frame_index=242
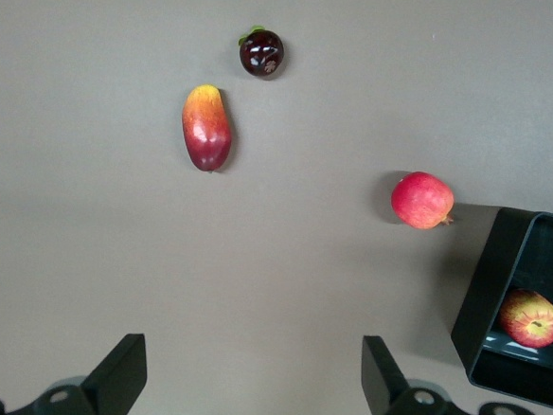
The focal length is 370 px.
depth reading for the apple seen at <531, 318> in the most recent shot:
48 cm
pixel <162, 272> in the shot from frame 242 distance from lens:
62 cm
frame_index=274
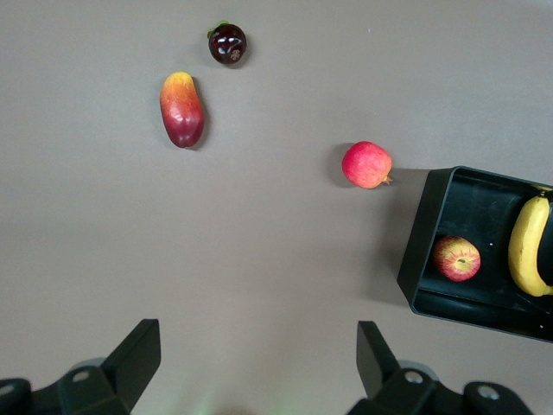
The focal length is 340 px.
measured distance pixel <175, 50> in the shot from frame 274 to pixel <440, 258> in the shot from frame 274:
57 cm
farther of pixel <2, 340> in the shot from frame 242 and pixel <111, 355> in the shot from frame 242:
pixel <2, 340> in the shot from frame 242
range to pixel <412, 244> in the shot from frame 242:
56 cm
